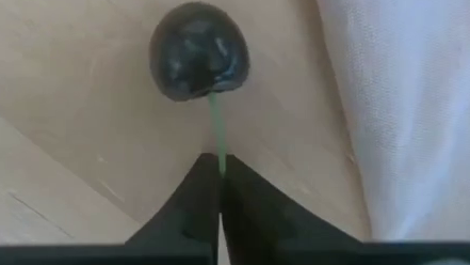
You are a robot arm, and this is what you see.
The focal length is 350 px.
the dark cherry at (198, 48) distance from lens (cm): 8
